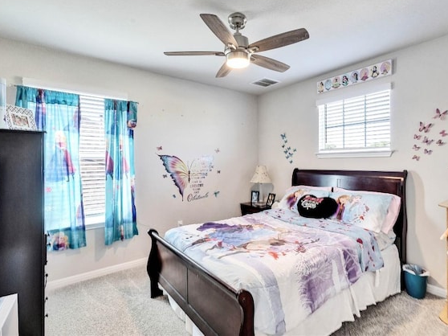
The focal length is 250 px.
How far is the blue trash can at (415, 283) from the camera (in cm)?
252.9
